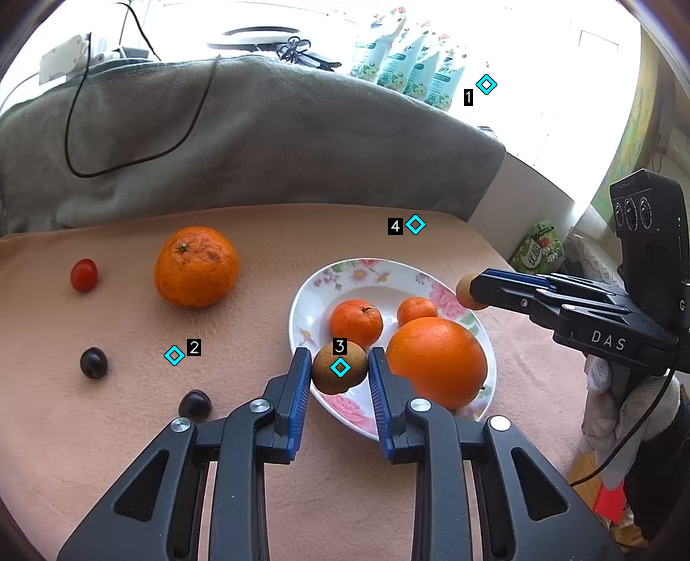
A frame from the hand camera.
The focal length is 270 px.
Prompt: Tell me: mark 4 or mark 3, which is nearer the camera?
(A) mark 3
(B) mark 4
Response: A

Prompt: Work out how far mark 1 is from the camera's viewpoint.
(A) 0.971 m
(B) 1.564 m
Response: A

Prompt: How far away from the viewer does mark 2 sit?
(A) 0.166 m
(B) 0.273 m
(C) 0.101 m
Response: A

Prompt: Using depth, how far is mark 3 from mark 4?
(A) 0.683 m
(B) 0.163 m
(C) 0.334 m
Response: C

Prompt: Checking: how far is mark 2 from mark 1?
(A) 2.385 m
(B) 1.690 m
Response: B

